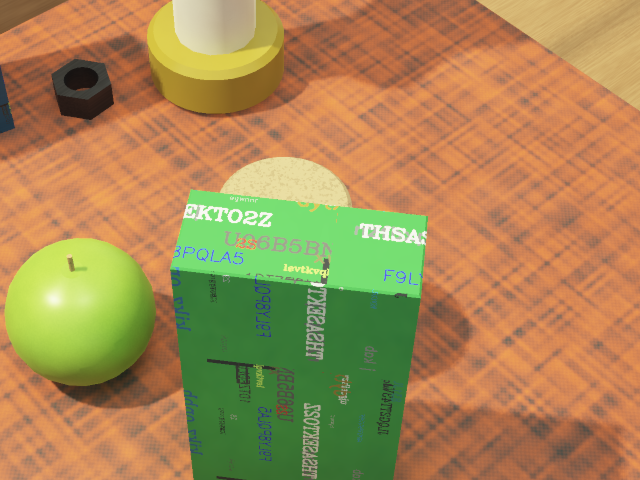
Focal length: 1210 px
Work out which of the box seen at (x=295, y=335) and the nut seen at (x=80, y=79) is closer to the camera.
the box
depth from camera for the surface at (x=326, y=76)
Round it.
~29 inches
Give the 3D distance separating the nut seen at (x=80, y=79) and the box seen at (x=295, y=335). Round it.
~13 inches
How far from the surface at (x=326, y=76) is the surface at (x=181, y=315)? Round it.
~13 inches
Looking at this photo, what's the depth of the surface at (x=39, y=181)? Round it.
~27 inches
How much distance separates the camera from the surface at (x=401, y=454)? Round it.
~23 inches
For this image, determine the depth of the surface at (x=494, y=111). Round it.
~29 inches
